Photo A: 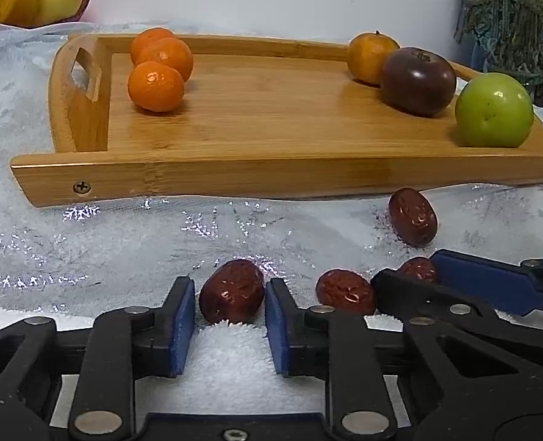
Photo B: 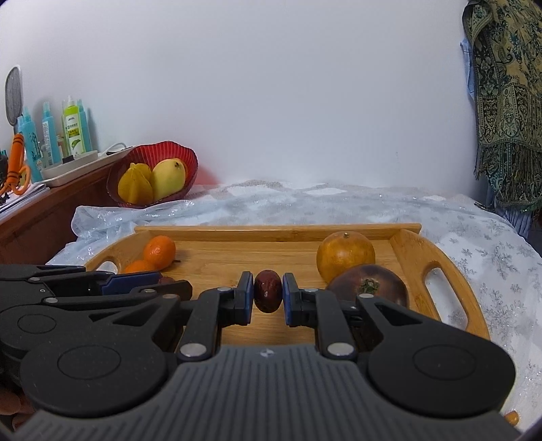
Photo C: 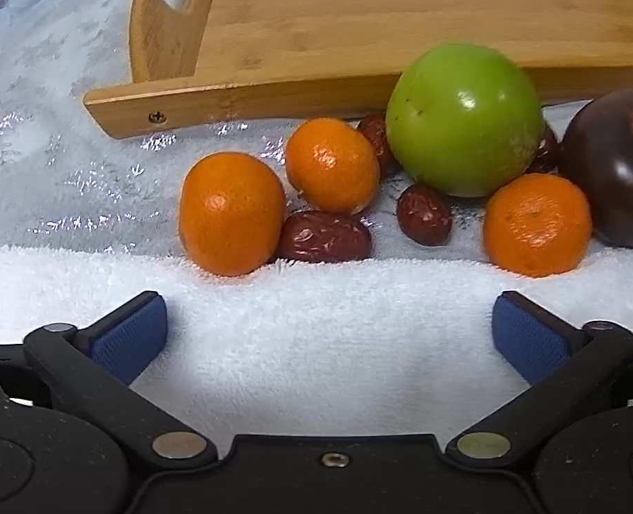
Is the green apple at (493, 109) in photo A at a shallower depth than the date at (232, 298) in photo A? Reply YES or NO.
NO
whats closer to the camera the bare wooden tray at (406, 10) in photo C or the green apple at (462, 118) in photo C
the green apple
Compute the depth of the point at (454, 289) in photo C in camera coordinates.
6.4 inches
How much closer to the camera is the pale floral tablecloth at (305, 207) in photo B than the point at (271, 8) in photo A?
12.3 inches
